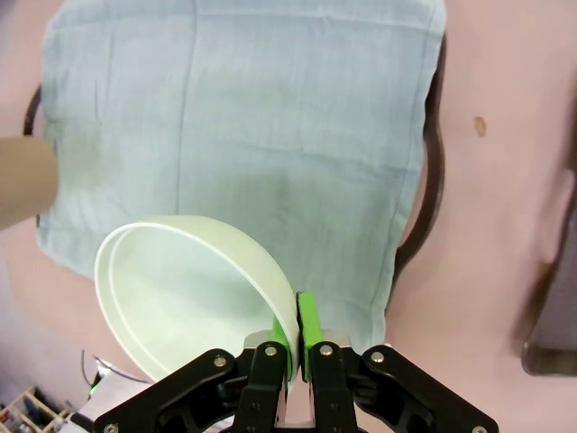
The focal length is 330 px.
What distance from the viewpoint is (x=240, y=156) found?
0.256 m

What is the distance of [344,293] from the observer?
0.259 m

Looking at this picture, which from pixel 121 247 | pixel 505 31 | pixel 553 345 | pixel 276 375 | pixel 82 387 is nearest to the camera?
pixel 276 375

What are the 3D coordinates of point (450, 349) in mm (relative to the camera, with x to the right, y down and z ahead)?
(151, 118, 268)

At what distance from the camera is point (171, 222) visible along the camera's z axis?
0.410 ft

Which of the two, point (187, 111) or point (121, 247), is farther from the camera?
point (187, 111)

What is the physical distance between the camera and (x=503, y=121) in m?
0.213

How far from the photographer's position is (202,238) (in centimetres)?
11.7

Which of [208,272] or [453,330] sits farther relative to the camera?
[453,330]

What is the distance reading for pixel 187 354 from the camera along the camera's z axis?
17.2 cm

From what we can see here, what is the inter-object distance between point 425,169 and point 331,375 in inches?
6.80

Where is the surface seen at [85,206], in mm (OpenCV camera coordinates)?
(-223, -19, 310)

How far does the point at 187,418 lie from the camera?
87 mm

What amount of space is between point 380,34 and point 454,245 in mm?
175

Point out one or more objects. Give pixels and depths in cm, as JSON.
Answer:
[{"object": "mat", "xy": [271, 117], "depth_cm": 24.4}, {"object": "mint bowl", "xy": [189, 289], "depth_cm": 16.8}]

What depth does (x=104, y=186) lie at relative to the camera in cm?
29.9

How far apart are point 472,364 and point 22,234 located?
0.592 metres

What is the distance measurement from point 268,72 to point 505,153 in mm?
199
